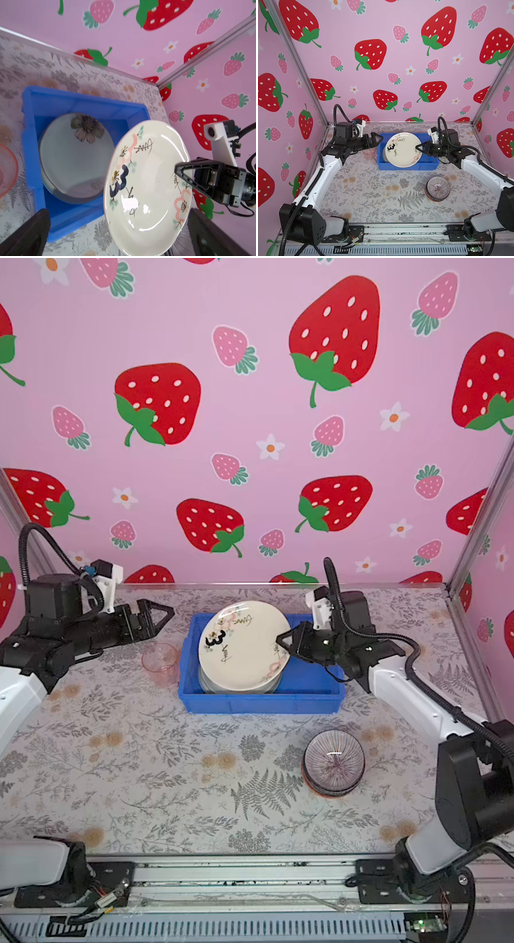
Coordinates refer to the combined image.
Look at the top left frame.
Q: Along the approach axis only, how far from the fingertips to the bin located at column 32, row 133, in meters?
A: about 0.153 m
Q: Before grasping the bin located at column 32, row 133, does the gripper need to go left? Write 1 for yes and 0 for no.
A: 1
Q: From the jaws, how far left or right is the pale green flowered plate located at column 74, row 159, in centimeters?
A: 10.7 cm left
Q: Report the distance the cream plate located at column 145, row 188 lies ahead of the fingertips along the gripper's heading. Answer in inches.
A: about 4.4 in
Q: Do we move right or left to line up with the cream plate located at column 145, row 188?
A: right
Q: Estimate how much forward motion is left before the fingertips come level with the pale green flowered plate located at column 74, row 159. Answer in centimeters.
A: about 22.3 cm
